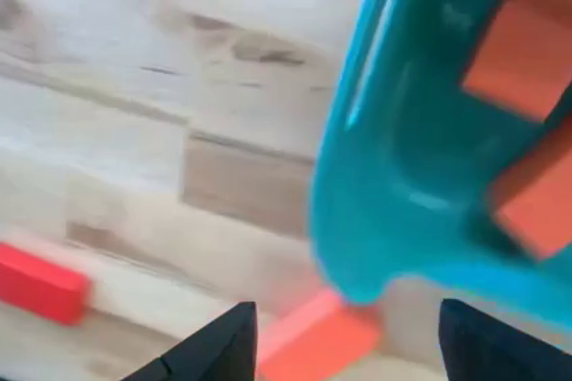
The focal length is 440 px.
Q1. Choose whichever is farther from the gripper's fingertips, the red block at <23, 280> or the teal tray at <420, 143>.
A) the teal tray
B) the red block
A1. B)

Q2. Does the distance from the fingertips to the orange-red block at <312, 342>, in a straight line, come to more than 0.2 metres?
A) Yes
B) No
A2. B)

